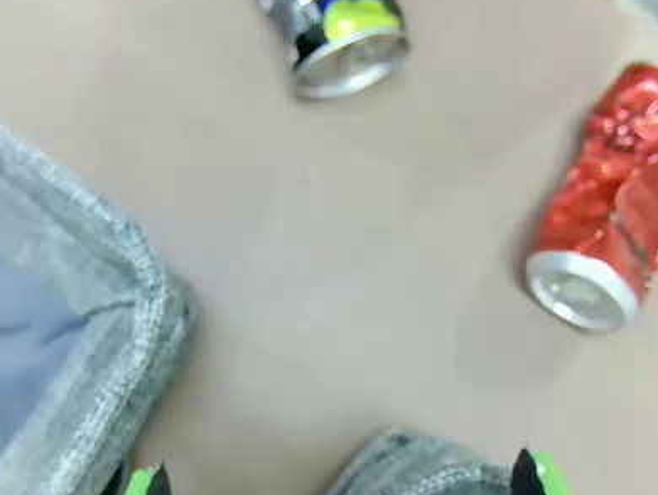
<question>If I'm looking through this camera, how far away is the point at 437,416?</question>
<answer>approx. 0.252 m</answer>
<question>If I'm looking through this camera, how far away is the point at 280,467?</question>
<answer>approx. 0.238 m</answer>
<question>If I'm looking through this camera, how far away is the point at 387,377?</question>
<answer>approx. 0.252 m</answer>
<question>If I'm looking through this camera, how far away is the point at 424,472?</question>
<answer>approx. 0.171 m</answer>
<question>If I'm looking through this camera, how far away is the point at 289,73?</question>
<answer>approx. 0.278 m</answer>
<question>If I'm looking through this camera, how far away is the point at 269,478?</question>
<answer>approx. 0.236 m</answer>
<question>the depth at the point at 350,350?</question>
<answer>approx. 0.253 m</answer>
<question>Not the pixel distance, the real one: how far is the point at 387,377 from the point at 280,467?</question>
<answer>approx. 0.057 m</answer>
